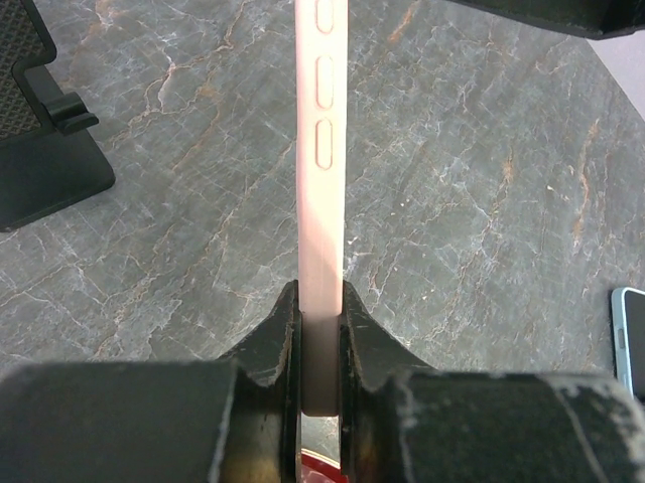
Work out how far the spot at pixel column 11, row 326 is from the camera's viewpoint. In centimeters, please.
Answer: 20.8 centimeters
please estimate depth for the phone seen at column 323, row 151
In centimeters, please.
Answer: 9.5 centimeters
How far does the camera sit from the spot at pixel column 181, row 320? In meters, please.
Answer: 0.241 meters
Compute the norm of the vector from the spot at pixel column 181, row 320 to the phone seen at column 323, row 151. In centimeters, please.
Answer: 18.4 centimeters
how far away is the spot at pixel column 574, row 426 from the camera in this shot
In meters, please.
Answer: 0.031 meters
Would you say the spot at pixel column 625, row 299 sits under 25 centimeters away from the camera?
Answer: no
